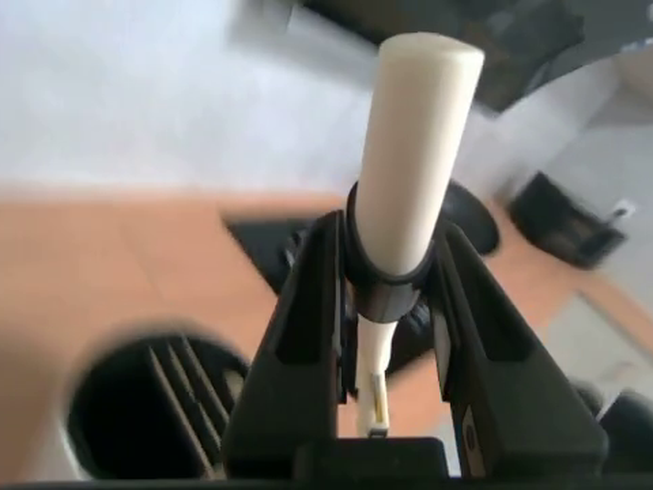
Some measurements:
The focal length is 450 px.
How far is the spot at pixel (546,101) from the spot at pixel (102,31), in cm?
About 125.7 cm
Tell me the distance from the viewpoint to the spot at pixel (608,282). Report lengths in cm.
About 161.3 cm
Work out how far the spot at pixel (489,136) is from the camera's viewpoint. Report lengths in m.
About 1.293 m
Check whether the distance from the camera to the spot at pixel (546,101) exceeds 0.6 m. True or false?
True
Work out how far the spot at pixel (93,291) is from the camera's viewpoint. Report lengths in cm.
About 53.8 cm
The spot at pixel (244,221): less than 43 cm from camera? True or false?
False
